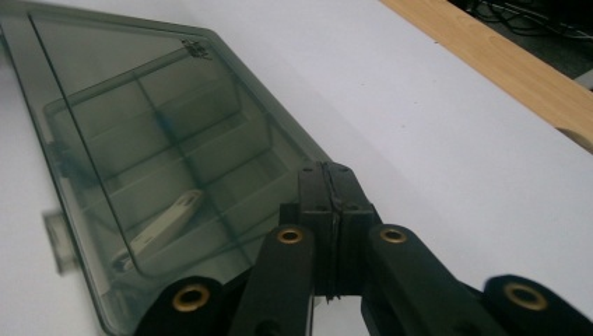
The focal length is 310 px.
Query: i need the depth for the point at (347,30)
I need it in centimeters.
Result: About 32.5 cm
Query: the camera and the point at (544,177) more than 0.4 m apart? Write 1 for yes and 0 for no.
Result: 0
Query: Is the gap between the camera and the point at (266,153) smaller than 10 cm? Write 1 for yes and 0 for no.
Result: 0
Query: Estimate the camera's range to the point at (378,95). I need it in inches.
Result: About 10.9 in
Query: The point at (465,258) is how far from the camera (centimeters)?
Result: About 20.2 cm
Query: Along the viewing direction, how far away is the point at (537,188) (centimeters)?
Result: About 22.8 cm
